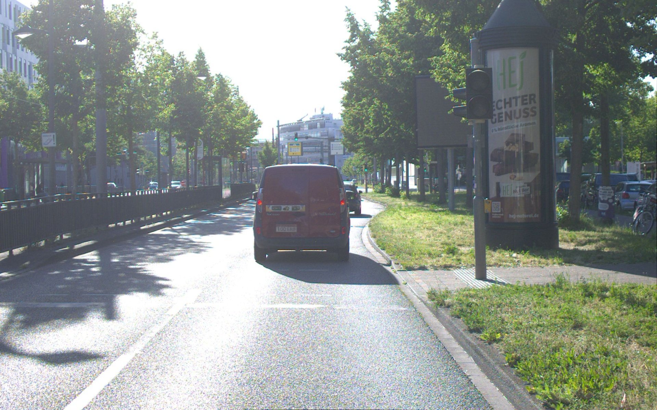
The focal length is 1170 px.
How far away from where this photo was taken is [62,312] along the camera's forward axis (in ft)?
45.8

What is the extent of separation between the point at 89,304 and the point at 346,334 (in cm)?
414

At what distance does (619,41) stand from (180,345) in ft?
61.2

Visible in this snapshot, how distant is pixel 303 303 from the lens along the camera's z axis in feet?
49.3

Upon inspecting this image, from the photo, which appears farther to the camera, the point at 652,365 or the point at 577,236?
the point at 577,236

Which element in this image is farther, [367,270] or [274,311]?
[367,270]

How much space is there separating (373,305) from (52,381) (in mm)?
6286

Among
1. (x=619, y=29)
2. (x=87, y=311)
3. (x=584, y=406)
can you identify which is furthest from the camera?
(x=619, y=29)

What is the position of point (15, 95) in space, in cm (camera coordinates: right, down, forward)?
(-1797, -606, 6791)

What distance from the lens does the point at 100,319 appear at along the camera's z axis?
13.1 meters

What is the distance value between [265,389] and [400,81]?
4974 cm

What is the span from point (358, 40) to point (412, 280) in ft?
137

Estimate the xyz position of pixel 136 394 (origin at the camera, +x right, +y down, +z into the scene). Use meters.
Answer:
(-1.42, 1.43, 8.72)

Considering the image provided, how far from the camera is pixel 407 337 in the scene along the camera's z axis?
466 inches

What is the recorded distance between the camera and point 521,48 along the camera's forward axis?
22.8 m

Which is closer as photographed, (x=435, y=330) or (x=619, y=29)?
(x=435, y=330)

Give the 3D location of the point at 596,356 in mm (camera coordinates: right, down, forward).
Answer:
(2126, 1221, 9220)

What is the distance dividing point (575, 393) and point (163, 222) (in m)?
31.3

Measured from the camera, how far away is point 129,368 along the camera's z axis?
9.79 m

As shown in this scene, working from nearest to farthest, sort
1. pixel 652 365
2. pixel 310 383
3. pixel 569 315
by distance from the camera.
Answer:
pixel 652 365, pixel 310 383, pixel 569 315

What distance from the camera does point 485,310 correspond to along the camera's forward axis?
12.8m

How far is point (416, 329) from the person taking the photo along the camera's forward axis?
12600mm

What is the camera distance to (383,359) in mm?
10431
